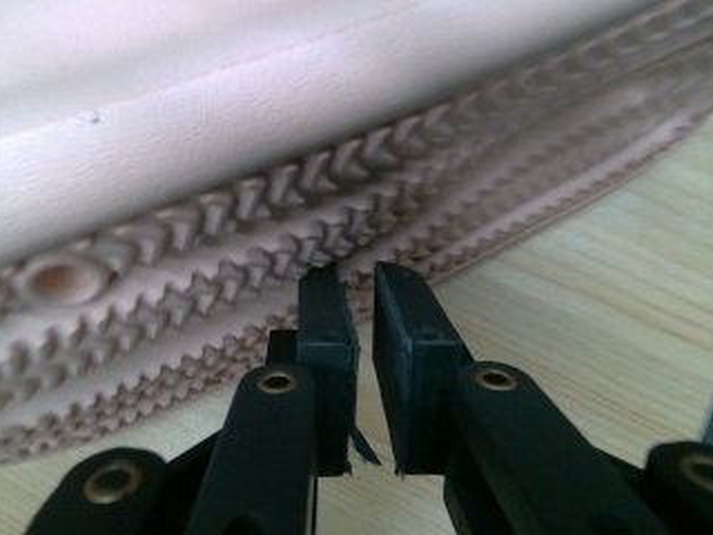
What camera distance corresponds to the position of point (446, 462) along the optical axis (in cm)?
7.8

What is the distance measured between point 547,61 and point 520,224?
0.051m

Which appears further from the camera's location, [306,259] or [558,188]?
[558,188]

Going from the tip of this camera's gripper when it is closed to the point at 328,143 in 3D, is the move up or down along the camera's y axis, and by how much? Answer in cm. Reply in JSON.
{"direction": "up", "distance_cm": 2.7}

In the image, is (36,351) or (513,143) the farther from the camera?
(513,143)

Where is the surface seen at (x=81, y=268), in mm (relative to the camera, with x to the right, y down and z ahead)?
(-43, 0, 73)

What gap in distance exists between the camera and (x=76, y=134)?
63mm

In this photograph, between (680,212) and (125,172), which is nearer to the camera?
(125,172)

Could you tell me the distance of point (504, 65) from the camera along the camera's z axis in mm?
101

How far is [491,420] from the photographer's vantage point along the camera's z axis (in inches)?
2.51

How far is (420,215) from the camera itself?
10.9cm

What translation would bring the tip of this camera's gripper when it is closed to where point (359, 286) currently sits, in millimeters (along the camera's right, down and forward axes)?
(1, -2, 11)

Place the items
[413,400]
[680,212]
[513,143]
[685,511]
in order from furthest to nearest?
[680,212] → [513,143] → [413,400] → [685,511]

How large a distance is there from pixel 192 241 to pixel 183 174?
0.046 ft

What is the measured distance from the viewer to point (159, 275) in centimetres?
8.2

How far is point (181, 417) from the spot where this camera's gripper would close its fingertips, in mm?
70

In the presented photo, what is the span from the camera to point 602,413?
150mm

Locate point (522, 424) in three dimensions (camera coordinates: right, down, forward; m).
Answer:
(0.021, 0.020, 0.063)

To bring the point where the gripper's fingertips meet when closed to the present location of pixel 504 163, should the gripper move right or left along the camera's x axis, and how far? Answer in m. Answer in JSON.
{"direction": "right", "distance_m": 0.033}

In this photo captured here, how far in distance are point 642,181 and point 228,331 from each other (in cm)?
13.6

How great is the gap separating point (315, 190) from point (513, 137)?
1.73 inches

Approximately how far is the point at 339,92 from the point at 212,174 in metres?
0.025

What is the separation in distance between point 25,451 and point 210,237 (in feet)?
0.261

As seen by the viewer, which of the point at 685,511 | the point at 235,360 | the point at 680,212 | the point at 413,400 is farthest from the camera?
the point at 680,212

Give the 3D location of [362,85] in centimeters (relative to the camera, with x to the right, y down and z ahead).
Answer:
(0.1, -3.1, 8.2)

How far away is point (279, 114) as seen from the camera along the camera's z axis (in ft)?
0.242

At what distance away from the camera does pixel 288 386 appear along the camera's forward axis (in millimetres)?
69
